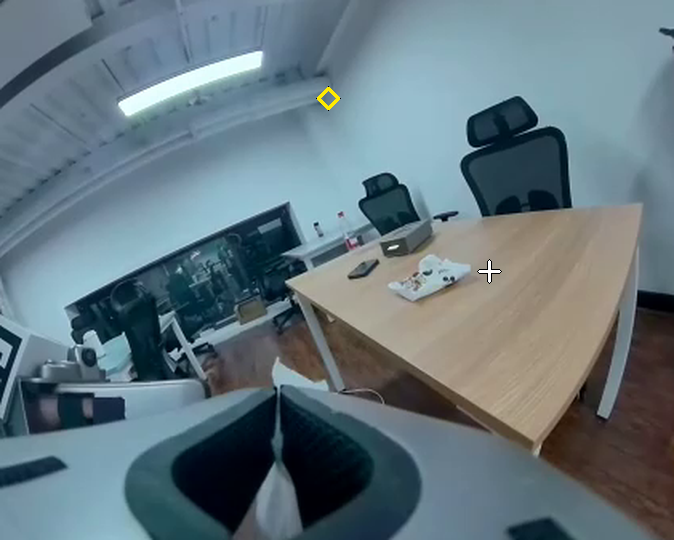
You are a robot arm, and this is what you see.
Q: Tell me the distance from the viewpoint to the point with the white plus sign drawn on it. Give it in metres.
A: 0.53
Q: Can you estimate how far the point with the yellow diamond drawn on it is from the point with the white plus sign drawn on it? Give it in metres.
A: 3.00
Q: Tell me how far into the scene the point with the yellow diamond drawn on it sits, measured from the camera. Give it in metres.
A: 2.64
